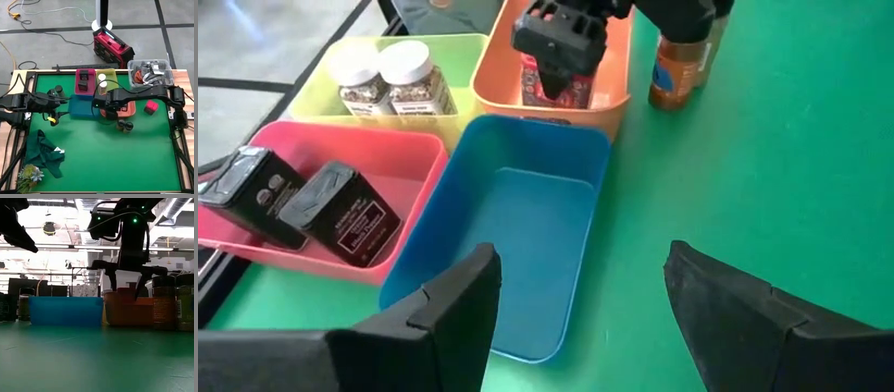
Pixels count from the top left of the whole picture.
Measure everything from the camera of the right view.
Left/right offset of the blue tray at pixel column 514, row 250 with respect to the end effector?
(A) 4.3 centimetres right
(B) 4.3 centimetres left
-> (B) 4.3 centimetres left
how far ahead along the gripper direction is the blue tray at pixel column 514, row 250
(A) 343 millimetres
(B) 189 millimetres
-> (B) 189 millimetres
